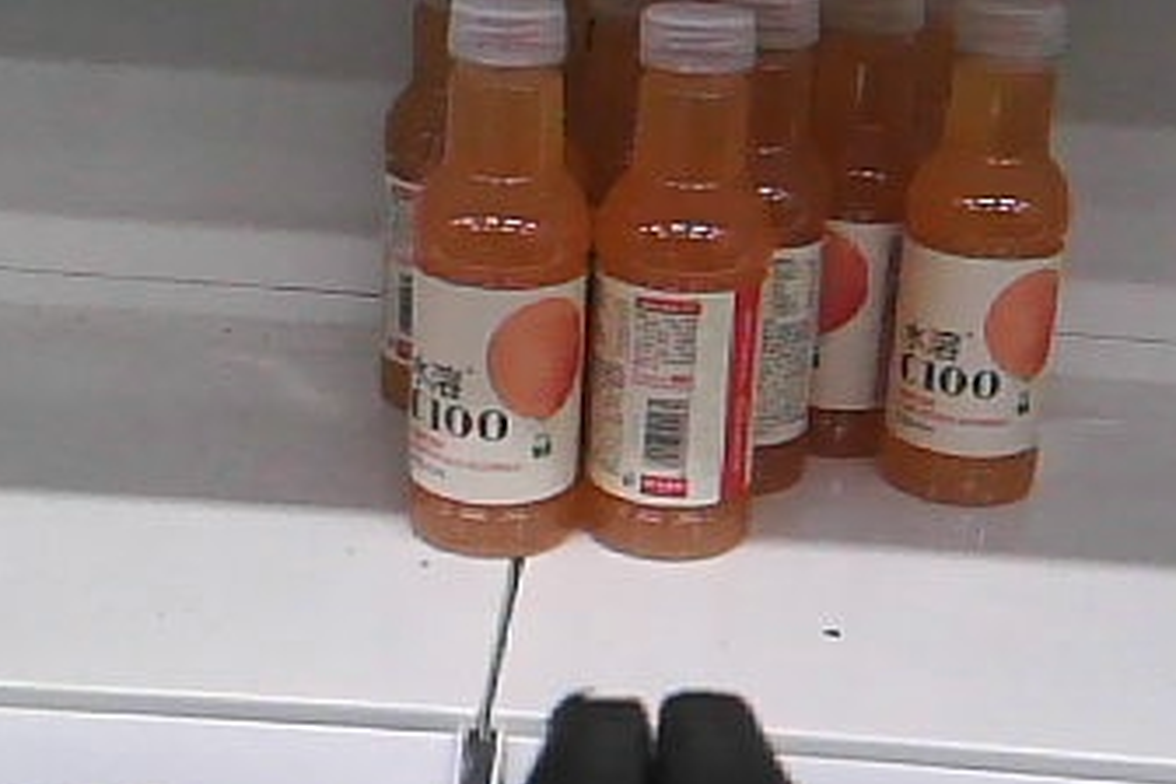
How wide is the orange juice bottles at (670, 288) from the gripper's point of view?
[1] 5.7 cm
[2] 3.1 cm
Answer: 1
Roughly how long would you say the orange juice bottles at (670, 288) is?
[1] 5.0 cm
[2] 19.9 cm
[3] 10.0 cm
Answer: 2
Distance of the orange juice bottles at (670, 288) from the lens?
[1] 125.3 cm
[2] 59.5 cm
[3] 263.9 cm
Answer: 2
